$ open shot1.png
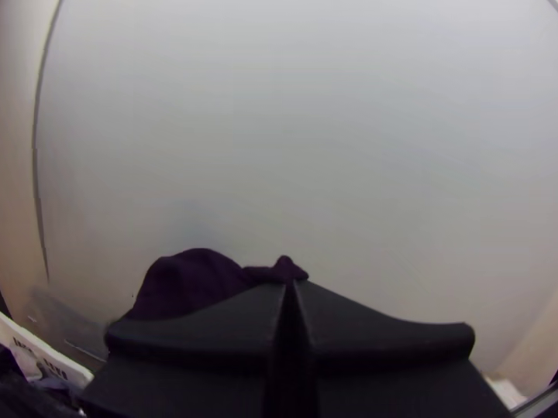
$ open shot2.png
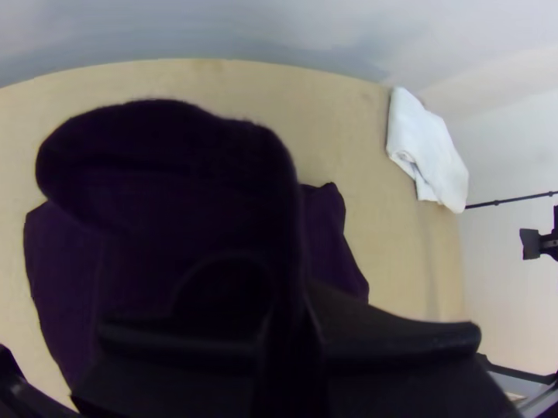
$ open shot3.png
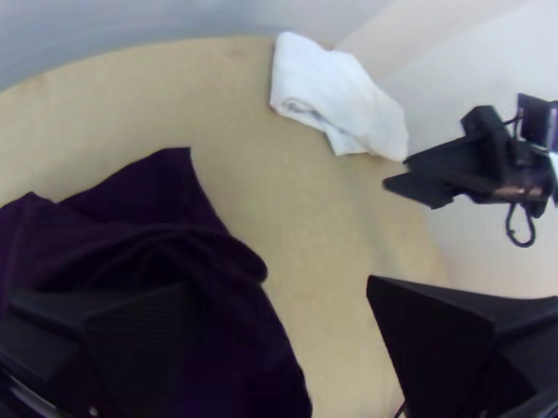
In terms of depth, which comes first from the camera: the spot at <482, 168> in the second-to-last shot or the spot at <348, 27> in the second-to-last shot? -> spot at <348, 27> in the second-to-last shot
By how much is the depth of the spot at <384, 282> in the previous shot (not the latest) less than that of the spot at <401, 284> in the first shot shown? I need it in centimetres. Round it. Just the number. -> 16
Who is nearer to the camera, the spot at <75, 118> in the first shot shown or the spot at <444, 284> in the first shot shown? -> spot at <75, 118> in the first shot shown
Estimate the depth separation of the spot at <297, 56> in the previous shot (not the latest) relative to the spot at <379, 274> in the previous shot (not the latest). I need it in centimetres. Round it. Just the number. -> 12
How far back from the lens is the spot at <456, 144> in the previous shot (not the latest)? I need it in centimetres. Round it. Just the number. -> 157
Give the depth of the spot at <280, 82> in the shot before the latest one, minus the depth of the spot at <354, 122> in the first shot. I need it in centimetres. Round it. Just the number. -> -10
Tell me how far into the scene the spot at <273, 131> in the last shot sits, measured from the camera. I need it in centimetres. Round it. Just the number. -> 37
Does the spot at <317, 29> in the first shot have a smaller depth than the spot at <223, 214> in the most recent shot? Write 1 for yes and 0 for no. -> 0
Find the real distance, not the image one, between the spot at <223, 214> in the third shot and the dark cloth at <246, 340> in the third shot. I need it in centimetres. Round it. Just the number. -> 14
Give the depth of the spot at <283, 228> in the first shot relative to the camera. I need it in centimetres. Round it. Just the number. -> 53
